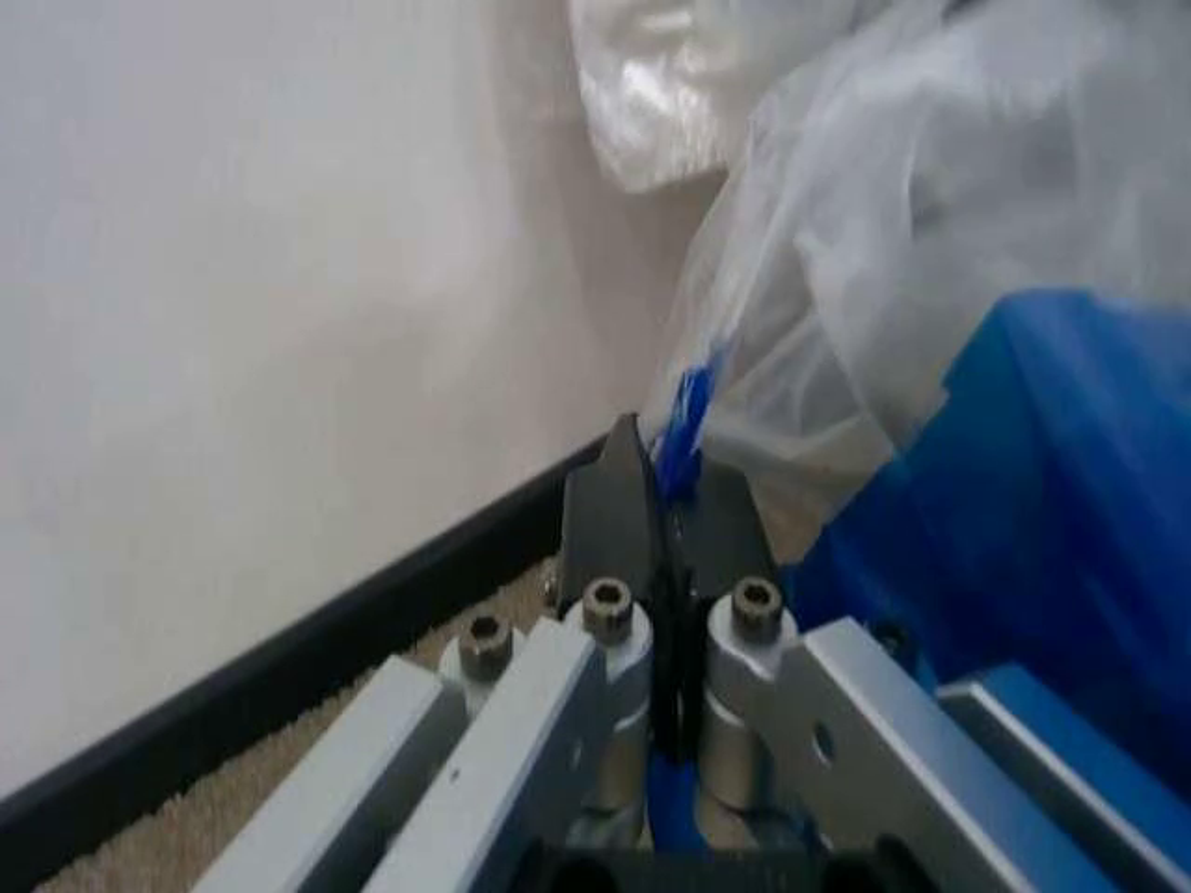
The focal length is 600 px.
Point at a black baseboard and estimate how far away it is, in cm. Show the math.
Pixel: (56, 819)
Edge pixels: (280, 633), (321, 699)
Size in the image = √((321 - 280)² + (699 - 633)²) = 78 px
True size ≈ 4.2 cm
Distance = focal length · true size / size in the image = 600 · 4.2 / 78 = 32.3 cm
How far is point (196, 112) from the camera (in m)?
0.22
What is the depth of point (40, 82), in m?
0.20
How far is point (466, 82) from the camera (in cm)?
25.3
